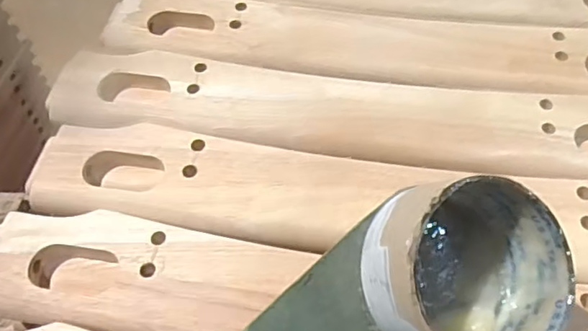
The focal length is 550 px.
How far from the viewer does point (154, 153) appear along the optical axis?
1.330 feet

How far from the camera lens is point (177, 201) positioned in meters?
0.38

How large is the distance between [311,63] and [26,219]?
24.0cm

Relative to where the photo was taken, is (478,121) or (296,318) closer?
(296,318)

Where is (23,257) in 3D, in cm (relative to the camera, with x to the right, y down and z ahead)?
(-17.7, 5.9, 37.0)

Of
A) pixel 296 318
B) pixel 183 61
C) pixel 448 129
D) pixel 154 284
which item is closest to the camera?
pixel 296 318

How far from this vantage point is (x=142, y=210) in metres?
0.38

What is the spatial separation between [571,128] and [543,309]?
0.20m

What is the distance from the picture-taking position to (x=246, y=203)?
0.38m

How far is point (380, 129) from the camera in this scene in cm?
41.0

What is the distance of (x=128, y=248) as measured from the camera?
0.37 metres

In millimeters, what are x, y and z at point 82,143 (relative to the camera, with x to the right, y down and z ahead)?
(-158, -17, 415)

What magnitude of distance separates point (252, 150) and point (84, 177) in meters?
0.13

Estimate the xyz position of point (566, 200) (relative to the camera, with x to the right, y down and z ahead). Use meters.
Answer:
(0.183, 0.023, 0.369)

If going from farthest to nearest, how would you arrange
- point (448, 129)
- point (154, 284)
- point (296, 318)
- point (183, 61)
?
point (183, 61)
point (448, 129)
point (154, 284)
point (296, 318)

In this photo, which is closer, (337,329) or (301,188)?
(337,329)

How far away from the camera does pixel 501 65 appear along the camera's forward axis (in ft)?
1.43

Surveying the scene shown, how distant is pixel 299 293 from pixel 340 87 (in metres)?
0.22

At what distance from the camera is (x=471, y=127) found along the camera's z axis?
16.01 inches

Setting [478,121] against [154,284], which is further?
[478,121]

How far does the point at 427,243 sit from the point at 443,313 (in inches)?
1.33

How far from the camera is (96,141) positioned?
415 millimetres
